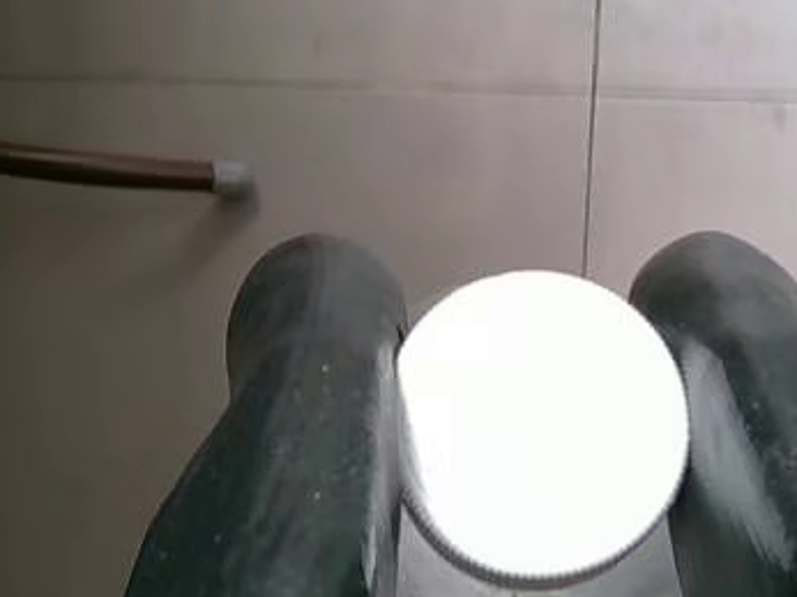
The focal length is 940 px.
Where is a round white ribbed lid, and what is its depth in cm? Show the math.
Position in the image: (547, 404)
Edges: (537, 274), (551, 580)
Apparent size = sqrt((551 - 537)^2 + (580 - 274)^2) = 306 px
True size ≈ 2.8 cm
Depth = focal length * true size / apparent size = 940 * 2.8 / 306 = 8.6 cm
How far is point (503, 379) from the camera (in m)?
0.083
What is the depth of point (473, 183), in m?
0.656
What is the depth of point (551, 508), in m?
0.083
